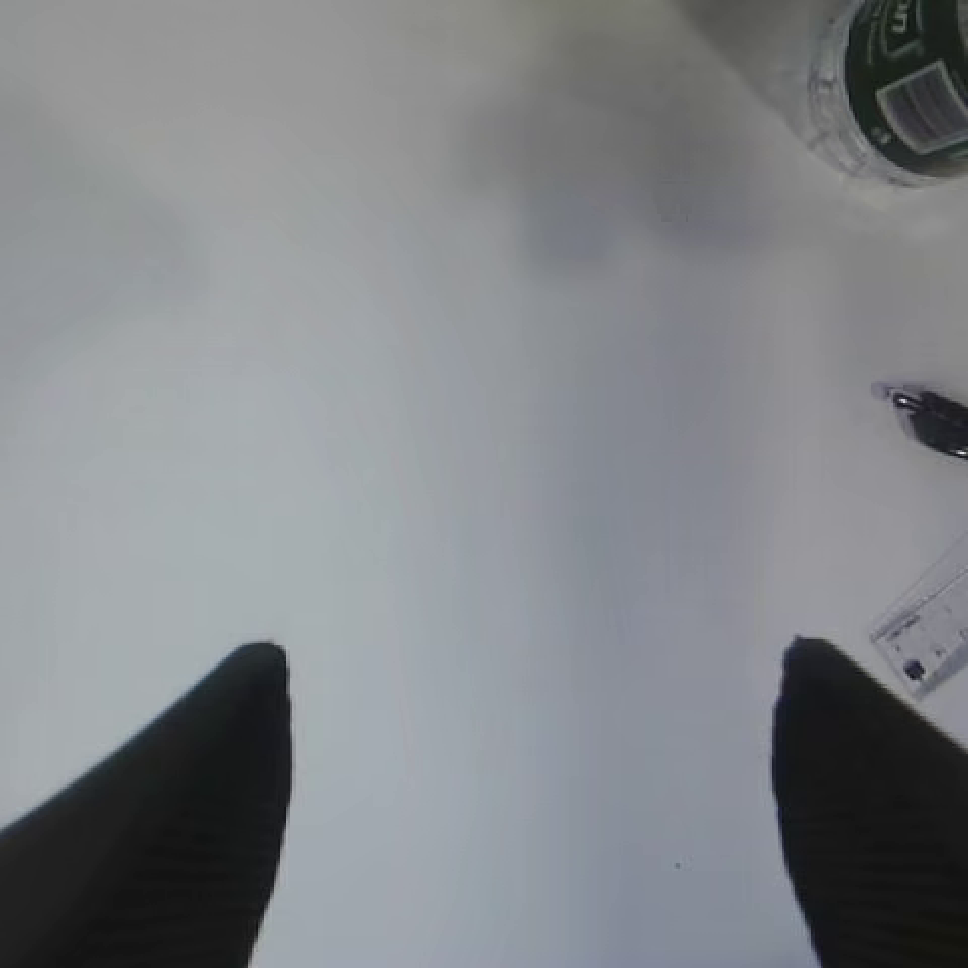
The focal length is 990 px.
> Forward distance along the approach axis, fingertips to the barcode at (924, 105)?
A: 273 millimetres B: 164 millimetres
B: 164 millimetres
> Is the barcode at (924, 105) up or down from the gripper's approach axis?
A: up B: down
A: up
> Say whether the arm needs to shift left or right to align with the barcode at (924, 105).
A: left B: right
B: right
